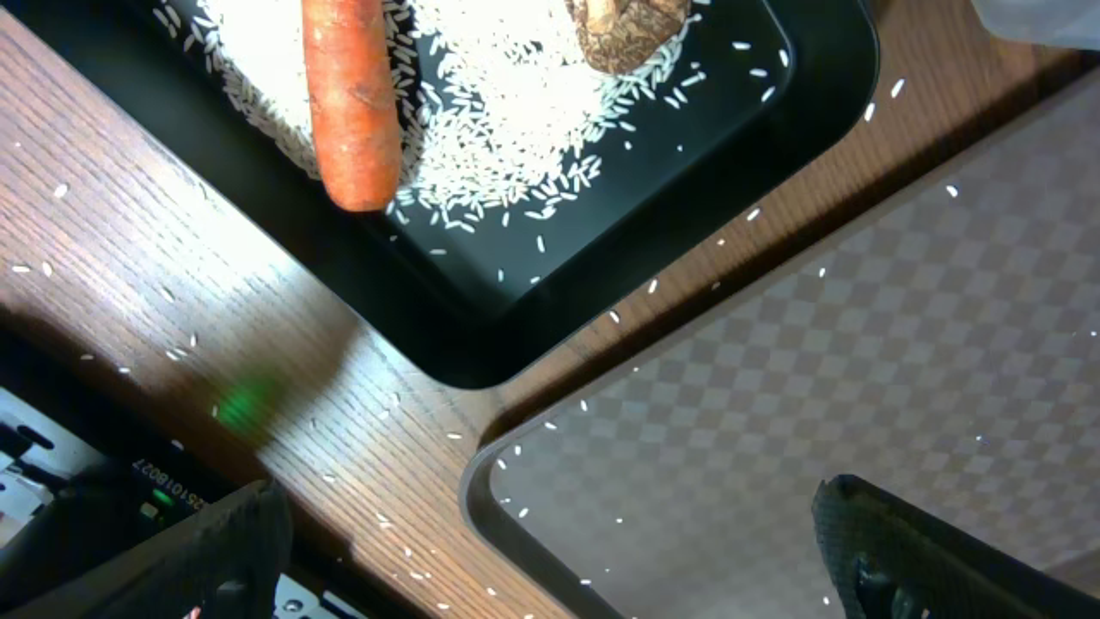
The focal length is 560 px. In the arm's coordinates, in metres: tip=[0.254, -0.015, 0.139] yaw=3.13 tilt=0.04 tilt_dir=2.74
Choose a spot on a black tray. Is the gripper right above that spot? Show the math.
Black tray: at (471, 327)
Where the gripper would land: (538, 228)
Offset right in the image ≈ -0.029 m
Offset up in the image ≈ -0.043 m
Image right, in the arm's axes = (cos(yaw), sin(yaw)) = (cos(3.13), sin(3.13)) = (-1.000, 0.012)
Image up, in the arm's axes = (-sin(yaw), cos(yaw)) = (-0.012, -1.000)
Move = offset right * image right + offset up * image up = -0.029 * (-1.000, 0.012) + (-0.043) * (-0.012, -1.000) = (0.030, 0.043) m
Target = tip + move = (0.254, -0.015) + (0.030, 0.043) = (0.284, 0.028) m
Distance to move = sqrt(0.030^2 + 0.043^2) = 0.052 m
Lined up (within 0.02 m)? 0.052 >= 0.02, so no
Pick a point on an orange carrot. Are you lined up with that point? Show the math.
Orange carrot: at (353, 104)
Where the gripper would land: (538, 228)
Offset right in the image ≈ -0.060 m
Offset up in the image ≈ 0.051 m
Image right, in the arm's axes = (cos(yaw), sin(yaw)) = (cos(3.13), sin(3.13)) = (-1.000, 0.012)
Image up, in the arm's axes = (-sin(yaw), cos(yaw)) = (-0.012, -1.000)
Move = offset right * image right + offset up * image up = -0.060 * (-1.000, 0.012) + 0.051 * (-0.012, -1.000) = (0.059, -0.052) m
Target = tip + move = (0.254, -0.015) + (0.059, -0.052) = (0.313, -0.067) m
Distance to move = sqrt(0.059^2 + (-0.052)^2) = 0.079 m
Lined up (within 0.02 m)? 0.079 >= 0.02, so no
